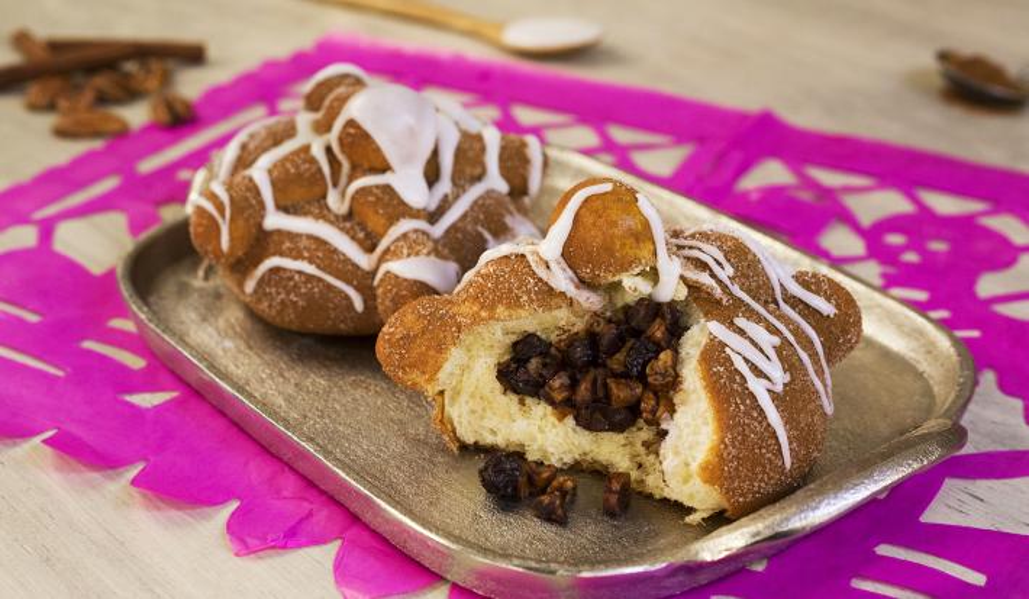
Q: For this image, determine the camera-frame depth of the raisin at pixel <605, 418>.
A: 42.4 centimetres
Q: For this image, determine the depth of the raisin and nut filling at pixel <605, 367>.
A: 42.5 centimetres
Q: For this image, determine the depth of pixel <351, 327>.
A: 48.0 centimetres
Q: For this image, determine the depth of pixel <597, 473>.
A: 43.7 centimetres
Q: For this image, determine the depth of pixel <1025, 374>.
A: 48.9 centimetres
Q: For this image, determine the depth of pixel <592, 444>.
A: 43.4 centimetres
